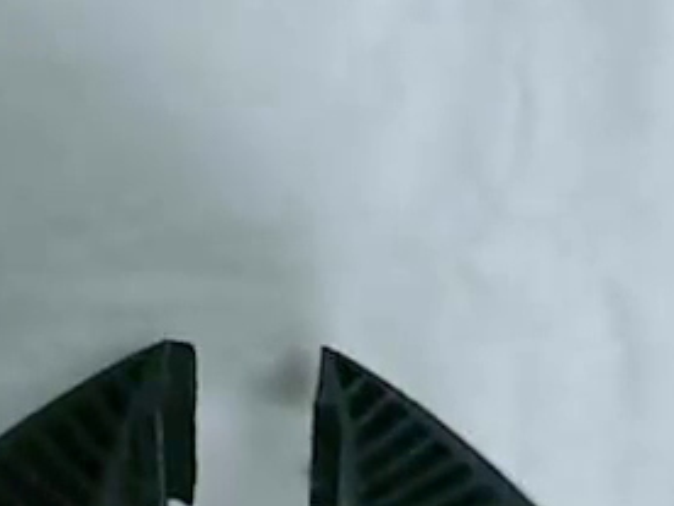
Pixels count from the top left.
Looking at pixel x=257, y=458 and pixel x=30, y=460, the camera sits closer to pixel x=30, y=460.
The direct distance between pixel x=570, y=47 and pixel x=257, y=458 works out to 6.1cm.
Pixel x=597, y=421 sits 13.4cm from the camera.
As far as I can tell, pixel x=191, y=11 is 11.7cm from the camera.
From pixel x=1, y=57 to pixel x=30, y=460 it is 4.4cm.
The depth of pixel x=1, y=57 is 11.8cm.
In camera coordinates, pixel x=384, y=206 has a depth of 12.5cm.
Pixel x=384, y=206 and pixel x=597, y=421 are 3.7cm apart.
